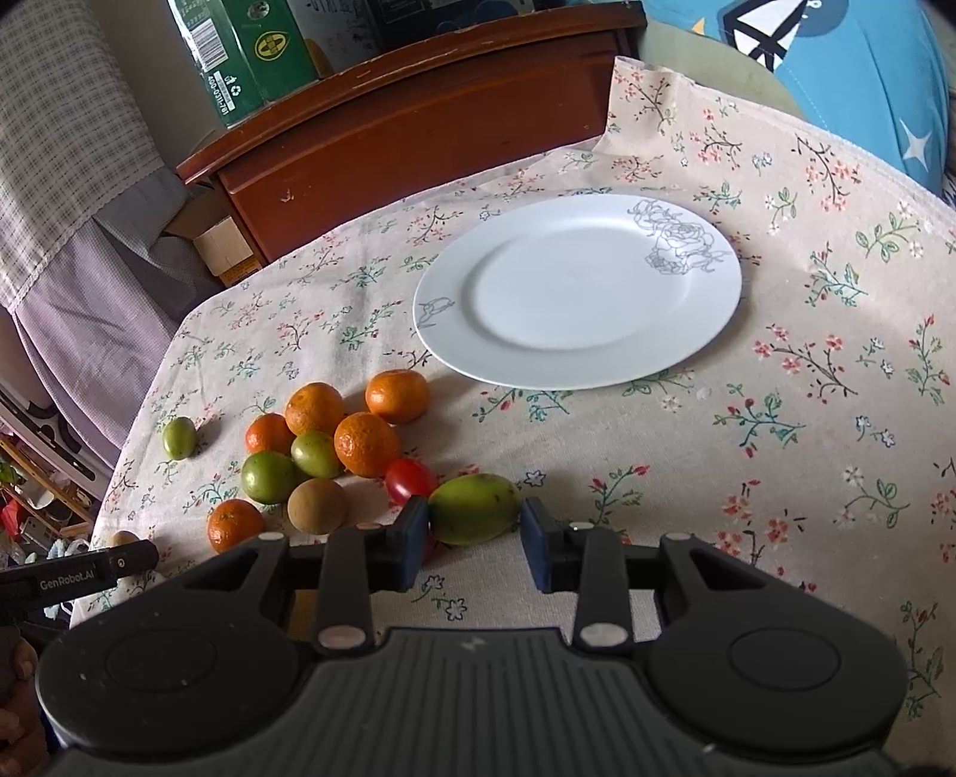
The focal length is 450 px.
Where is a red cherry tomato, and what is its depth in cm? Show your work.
Location: (409, 478)
Opposite edges: (386, 490), (430, 469)
Span in pixels = sqrt((430 - 386)^2 + (490 - 469)^2) = 49 px
Real span: about 2.2 cm
Distance from the camera = focal length * real span / span in pixels = 450 * 2.2 / 49 = 20.2 cm
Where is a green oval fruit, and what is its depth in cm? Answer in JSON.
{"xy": [472, 508], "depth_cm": 14.3}
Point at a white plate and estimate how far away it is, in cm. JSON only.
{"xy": [573, 287], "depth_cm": 26.3}
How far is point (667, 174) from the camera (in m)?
0.334
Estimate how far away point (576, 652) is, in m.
0.054
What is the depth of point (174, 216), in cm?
55.3
